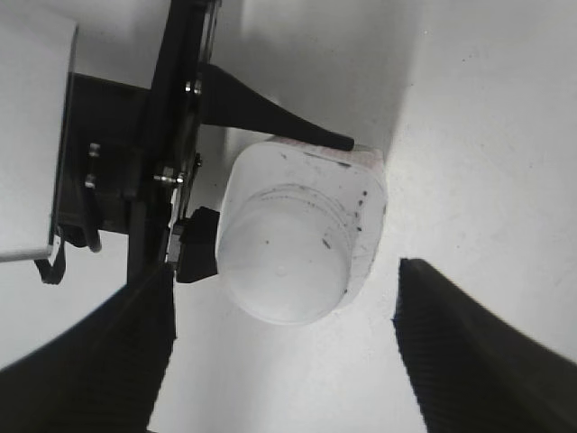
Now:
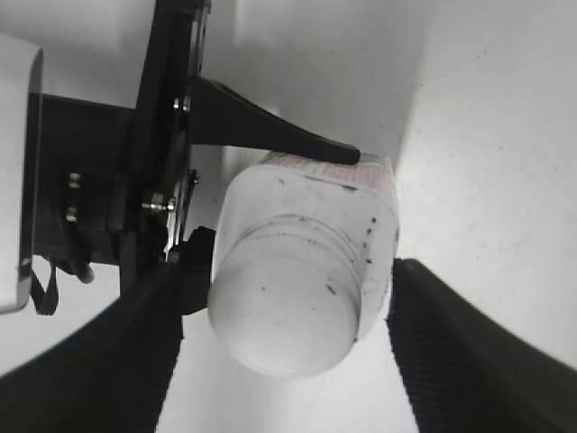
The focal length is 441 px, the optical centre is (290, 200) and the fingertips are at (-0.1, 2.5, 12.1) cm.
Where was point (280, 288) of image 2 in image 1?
[282, 241]
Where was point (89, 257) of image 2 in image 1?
[101, 225]
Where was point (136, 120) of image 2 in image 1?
[151, 99]
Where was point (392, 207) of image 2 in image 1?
[381, 183]
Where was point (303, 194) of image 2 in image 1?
[303, 167]
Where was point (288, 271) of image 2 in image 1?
[289, 227]
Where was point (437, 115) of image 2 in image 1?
[426, 112]
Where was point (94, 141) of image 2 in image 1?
[112, 116]
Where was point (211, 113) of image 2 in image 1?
[220, 96]
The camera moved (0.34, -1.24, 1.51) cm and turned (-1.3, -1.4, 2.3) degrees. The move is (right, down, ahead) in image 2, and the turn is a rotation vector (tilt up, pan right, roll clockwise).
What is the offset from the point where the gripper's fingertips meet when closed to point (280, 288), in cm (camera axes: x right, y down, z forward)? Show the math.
Same point in image 1: (282, 241)
Lens distortion: small
With the camera's turn undone = (282, 241) rotated by (1.3, 1.4, -2.3) degrees = (294, 231)
Shift in y = 231 - 288 = -57 px
Pixels from centre = 231 - 200 = 31 px
Depth = (focal length * move down - pixels from centre * move ahead) / shift = (441 * (-1.24) - 31 * 1.51) / (-57) = (-546.84 - 46.81) / (-57) = -593.65 / (-57) = 10.4 cm
Right of the camera = (x - centre x) * depth / focal length = (280 - 290) * 10.4 / 441 = -0.2 cm
Down from the camera = (y - centre y) * depth / focal length = (288 - 200) * 10.4 / 441 = 2.1 cm
Offset = (right, down, depth) - fingertips = (-0.2, 2.1, 10.4) - (-0.1, 2.5, 12.1) = (-0.1, -0.4, -1.7) cm
Between the fingers? maybe
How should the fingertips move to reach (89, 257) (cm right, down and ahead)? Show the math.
Same point in image 1: (101, 225)
Lens distortion: small
With the camera's turn undone = (101, 225) rotated by (1.3, 1.4, -2.3) degrees = (115, 222)
Shift in y = 222 - 257 = -35 px
Pixels from centre = 222 - 200 = 22 px
Depth = (focal length * move down - pixels from centre * move ahead) / shift = (441 * (-1.24) - 22 * 1.51) / (-35) = (-546.84 - 33.22) / (-35) = -580.06 / (-35) = 16.6 cm
Right of the camera = (x - centre x) * depth / focal length = (89 - 290) * 16.6 / 441 = -7.6 cm
Down from the camera = (y - centre y) * depth / focal length = (257 - 200) * 16.6 / 441 = 2.1 cm
Offset = (right, down, depth) - fingertips = (-7.6, 2.1, 16.6) - (-0.1, 2.5, 12.1) = (-7.5, -0.4, 4.5) cm
Between the fingers? no
